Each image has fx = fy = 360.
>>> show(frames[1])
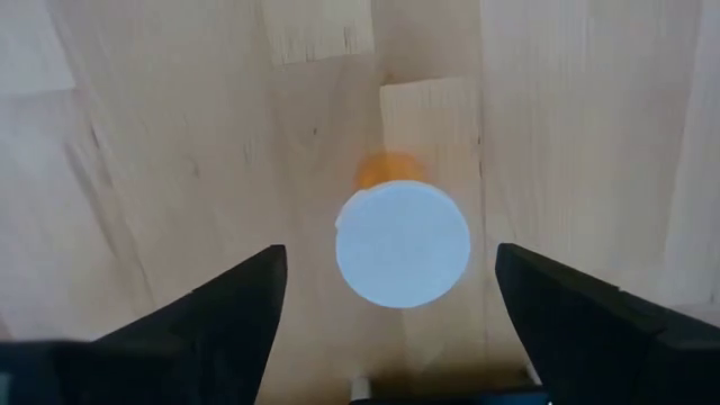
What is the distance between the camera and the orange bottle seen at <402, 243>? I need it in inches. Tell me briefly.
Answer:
The depth is 4.6 in.
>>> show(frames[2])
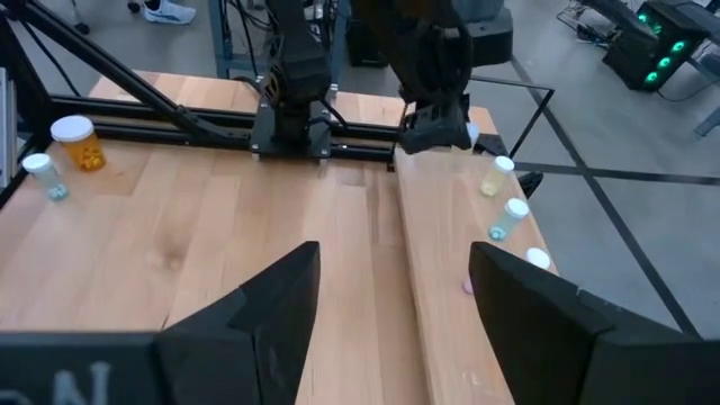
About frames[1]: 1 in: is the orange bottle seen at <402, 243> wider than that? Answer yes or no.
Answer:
yes
